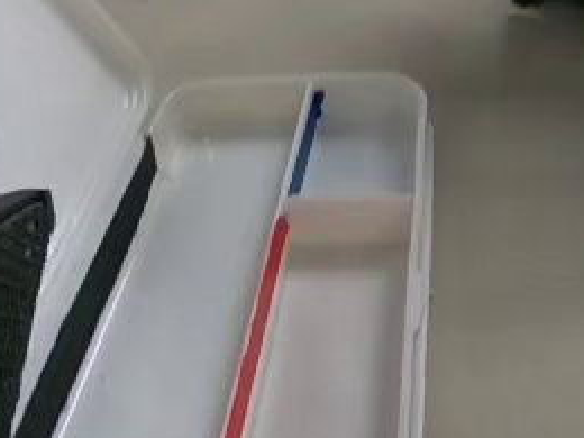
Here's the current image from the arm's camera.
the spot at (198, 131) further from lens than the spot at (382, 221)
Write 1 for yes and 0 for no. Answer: 1
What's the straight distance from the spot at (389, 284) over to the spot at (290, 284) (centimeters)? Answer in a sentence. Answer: Taking depth into account, the spot at (389, 284) and the spot at (290, 284) are 2.6 cm apart.
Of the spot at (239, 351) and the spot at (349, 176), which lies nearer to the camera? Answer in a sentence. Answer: Looking at the spot at (239, 351) and the spot at (349, 176), the camera sits closer to the spot at (239, 351).
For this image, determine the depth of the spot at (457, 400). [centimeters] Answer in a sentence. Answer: The spot at (457, 400) lies at roughly 20.7 cm from the camera.
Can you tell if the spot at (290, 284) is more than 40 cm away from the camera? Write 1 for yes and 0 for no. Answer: 0
